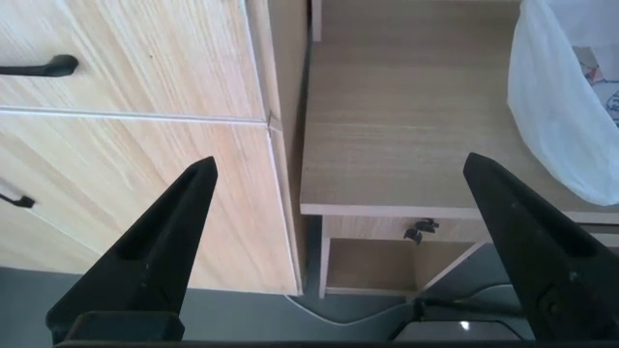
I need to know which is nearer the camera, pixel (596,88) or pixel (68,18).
Pixel (68,18) is closest.

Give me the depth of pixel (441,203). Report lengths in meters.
It's about 0.397m away.

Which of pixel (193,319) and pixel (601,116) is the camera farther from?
Pixel (193,319) is the farther one.

